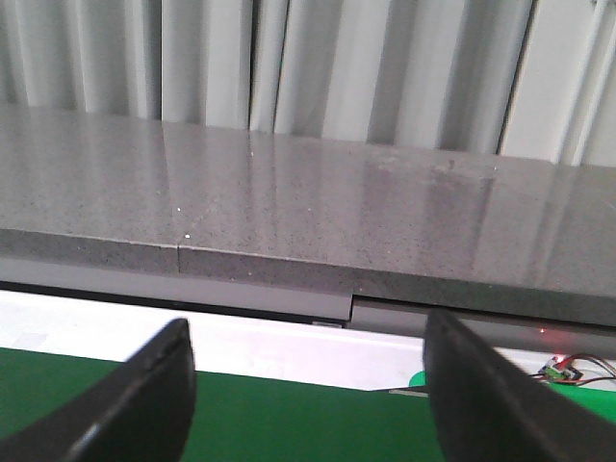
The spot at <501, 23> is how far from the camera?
approximately 101.4 cm
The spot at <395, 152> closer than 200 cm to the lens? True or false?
true
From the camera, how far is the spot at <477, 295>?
approximately 57.1 cm
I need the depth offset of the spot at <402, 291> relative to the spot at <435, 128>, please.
approximately -51.2 cm
